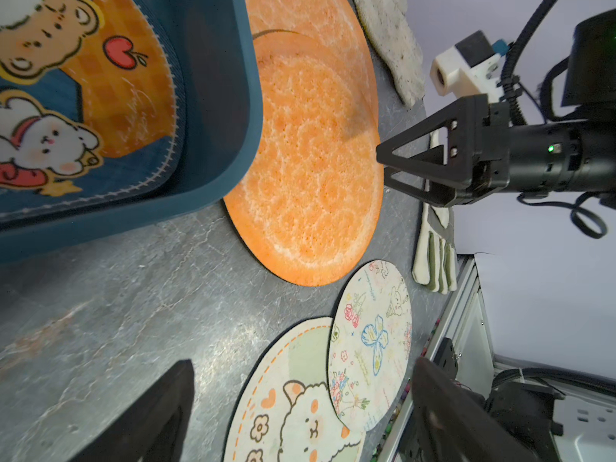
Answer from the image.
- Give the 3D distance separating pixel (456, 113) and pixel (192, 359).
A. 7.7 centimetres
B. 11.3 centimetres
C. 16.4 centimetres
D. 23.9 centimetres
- D.
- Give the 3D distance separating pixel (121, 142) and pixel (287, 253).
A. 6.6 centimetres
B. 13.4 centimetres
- B.
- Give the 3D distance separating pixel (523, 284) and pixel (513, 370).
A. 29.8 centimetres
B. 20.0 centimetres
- B.
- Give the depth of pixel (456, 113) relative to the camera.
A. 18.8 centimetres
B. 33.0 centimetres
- A.
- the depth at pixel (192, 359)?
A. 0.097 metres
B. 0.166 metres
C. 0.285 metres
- B.
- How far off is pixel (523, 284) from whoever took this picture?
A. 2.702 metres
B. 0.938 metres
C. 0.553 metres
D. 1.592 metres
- C.
